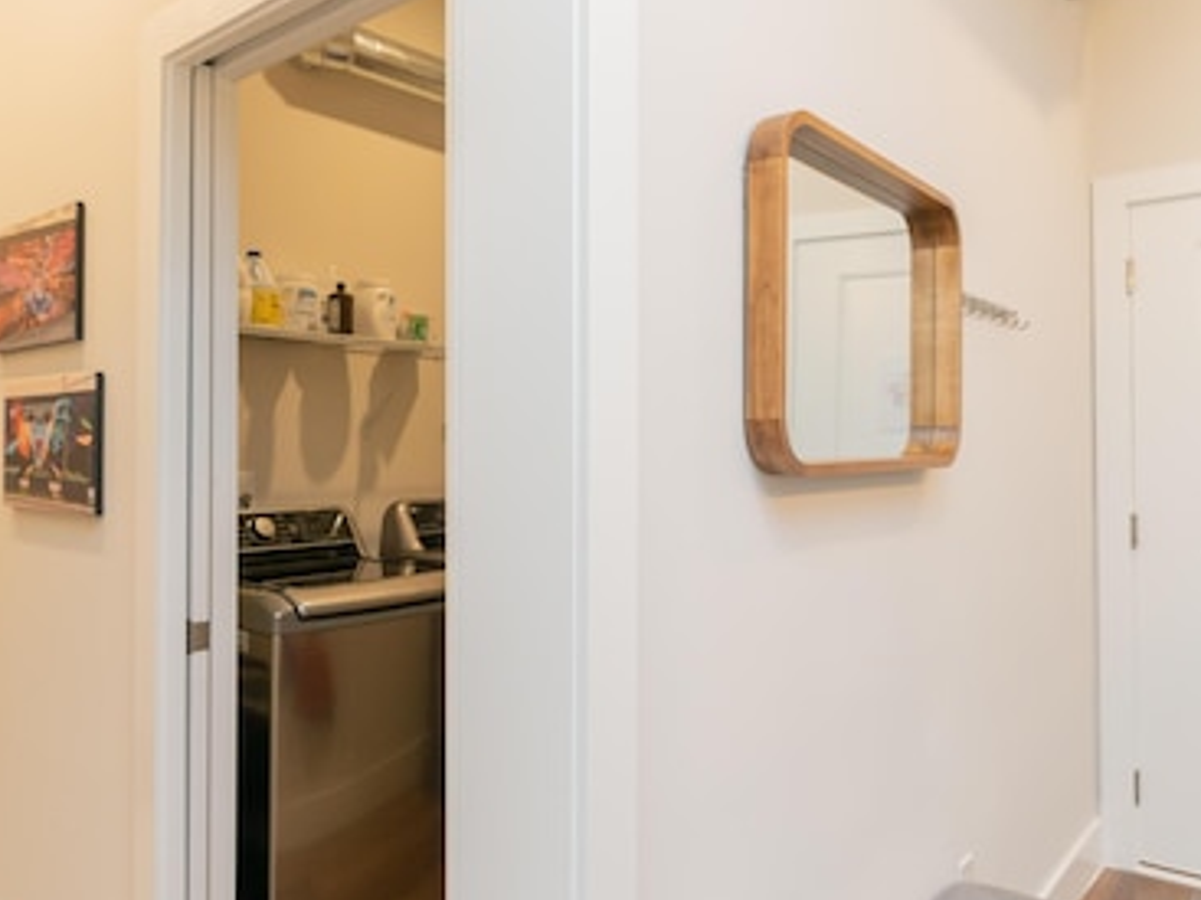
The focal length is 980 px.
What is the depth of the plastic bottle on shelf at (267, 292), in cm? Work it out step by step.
Opposite edges: (259, 250), (263, 326)
Physical size ≈ 21.1 cm
Apparent size = √((263 − 259)² + (326 − 250)²) = 76 px
Depth = focal length × physical size ÷ apparent size = 980 × 21.1 ÷ 76 = 272.1 cm
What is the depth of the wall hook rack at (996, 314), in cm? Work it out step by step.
Opposite edges: (962, 303), (1029, 324)
Physical size ≈ 16.5 cm
Apparent size = √((1029 − 962)² + (324 − 303)²) = 70 px
Depth = focal length × physical size ÷ apparent size = 980 × 16.5 ÷ 70 = 231.0 cm
